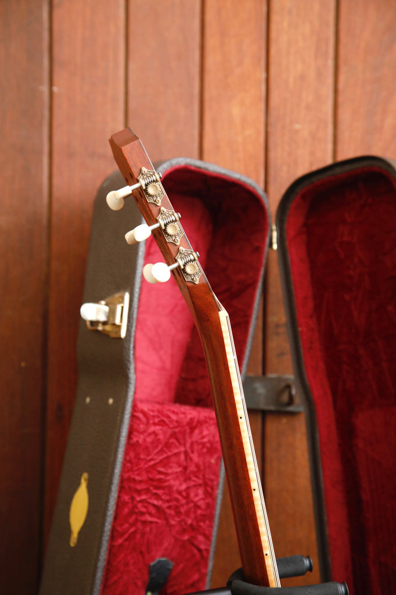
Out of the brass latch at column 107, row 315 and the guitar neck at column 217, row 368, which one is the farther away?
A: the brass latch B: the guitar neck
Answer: A
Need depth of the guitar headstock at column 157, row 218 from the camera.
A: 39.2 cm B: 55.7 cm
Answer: B
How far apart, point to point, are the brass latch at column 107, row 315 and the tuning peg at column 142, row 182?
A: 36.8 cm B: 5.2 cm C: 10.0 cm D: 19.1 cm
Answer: D
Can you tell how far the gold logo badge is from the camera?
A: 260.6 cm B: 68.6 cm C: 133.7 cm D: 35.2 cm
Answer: B
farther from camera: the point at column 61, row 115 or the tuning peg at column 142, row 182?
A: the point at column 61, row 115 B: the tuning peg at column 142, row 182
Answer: A
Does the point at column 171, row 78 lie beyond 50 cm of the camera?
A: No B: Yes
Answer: B
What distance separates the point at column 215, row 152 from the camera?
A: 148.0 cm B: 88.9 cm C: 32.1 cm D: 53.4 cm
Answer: B
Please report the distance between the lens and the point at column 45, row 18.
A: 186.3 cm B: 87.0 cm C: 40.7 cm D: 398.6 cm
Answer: B
